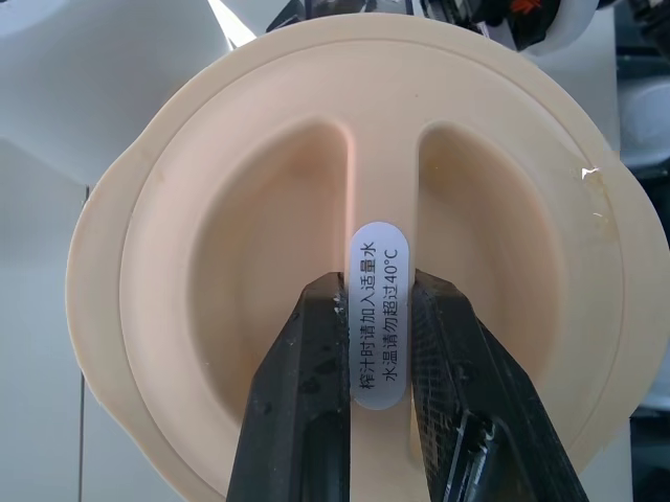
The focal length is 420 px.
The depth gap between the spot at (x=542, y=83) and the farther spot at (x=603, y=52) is 21 cm.
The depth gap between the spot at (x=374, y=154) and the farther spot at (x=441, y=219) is 2 cm.
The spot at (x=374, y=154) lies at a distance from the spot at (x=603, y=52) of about 32 cm.
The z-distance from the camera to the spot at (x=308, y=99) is 9 cm.
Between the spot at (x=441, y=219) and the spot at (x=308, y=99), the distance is 5 cm.
